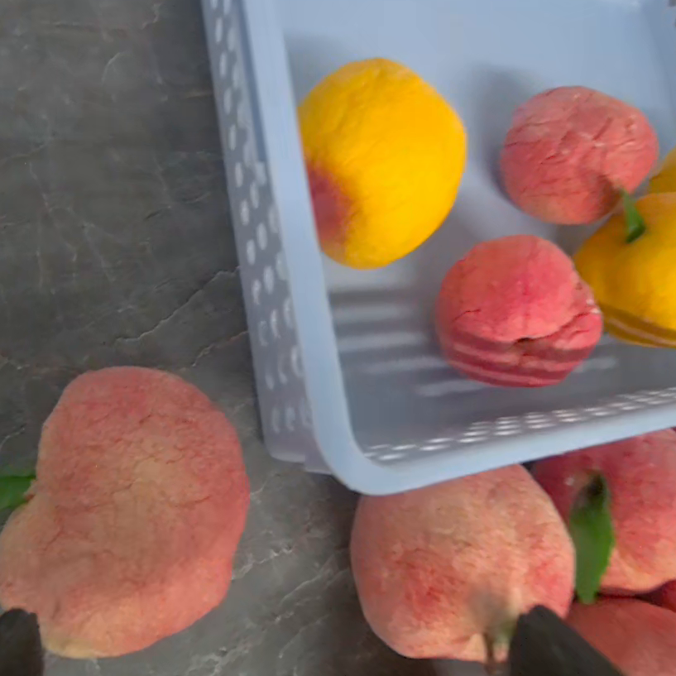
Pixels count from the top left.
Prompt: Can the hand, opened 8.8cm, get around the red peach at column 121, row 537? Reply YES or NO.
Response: YES

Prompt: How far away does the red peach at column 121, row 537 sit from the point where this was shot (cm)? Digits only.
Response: 14.0

